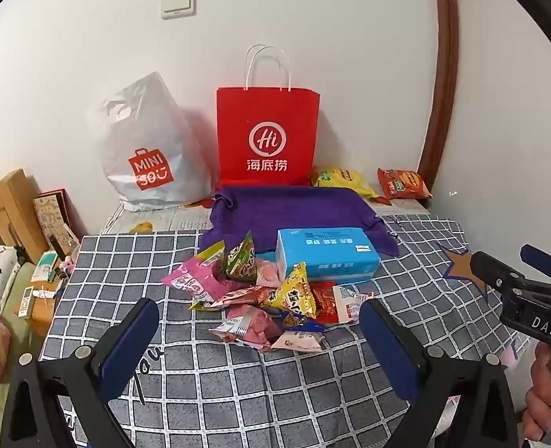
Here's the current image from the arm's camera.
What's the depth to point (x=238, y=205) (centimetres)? 55.9 centimetres
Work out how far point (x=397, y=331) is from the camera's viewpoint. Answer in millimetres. 75 millimetres
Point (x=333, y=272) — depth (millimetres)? 354 millimetres
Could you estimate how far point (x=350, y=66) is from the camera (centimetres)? 53.5 centimetres
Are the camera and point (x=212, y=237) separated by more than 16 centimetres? yep
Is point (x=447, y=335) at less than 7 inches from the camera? nope
